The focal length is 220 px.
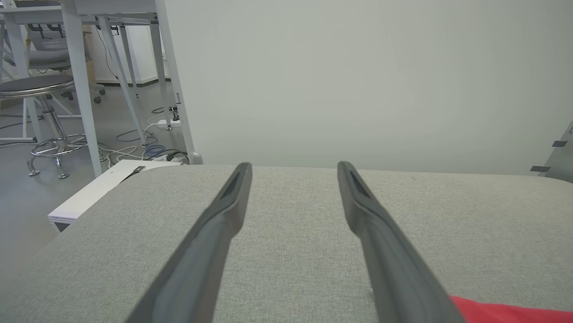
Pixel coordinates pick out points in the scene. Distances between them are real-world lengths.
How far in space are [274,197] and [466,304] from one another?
0.292 m

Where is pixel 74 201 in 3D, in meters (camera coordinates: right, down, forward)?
(-0.685, 0.155, 0.675)

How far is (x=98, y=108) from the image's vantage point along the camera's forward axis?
2111 millimetres

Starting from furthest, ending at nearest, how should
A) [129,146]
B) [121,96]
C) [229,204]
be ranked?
[121,96] > [129,146] > [229,204]

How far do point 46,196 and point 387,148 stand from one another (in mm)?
1524

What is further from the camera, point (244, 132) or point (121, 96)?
point (121, 96)

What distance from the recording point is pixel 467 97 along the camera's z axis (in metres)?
0.587

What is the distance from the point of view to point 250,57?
0.605m

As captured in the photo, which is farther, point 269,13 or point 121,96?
point 121,96

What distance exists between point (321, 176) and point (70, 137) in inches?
63.16

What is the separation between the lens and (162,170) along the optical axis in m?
0.503

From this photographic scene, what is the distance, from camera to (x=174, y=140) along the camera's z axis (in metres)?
1.494

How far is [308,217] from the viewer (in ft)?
1.153

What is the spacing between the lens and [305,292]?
0.819ft

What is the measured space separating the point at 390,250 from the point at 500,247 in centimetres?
38.4

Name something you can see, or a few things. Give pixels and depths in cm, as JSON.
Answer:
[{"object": "wall", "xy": [358, 80], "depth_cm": 60.2}]

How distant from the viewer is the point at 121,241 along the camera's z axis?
1.025ft

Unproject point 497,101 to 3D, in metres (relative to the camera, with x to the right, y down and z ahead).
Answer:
(0.588, -0.144, 0.582)
